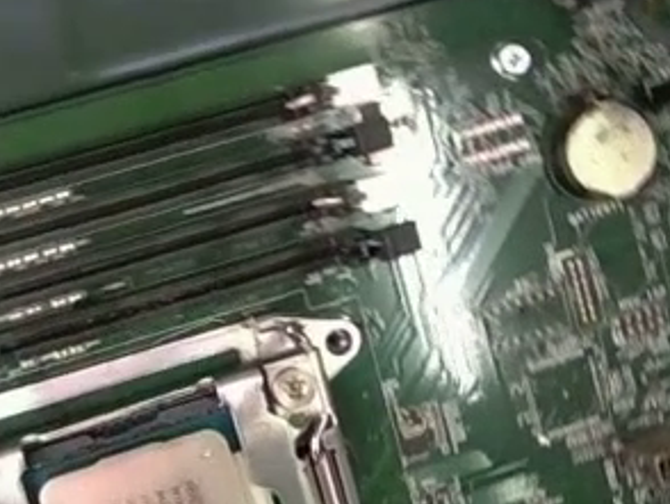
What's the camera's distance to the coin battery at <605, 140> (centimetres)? Approximately 20.0 cm.
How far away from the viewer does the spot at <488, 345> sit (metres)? Approximately 0.202 m.
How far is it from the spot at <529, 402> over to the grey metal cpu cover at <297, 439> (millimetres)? Approximately 53 mm.
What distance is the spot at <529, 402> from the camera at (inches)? Approximately 8.1 in.
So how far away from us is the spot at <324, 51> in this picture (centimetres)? Approximately 18.7 cm.
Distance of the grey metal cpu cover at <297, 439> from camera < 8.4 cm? No.
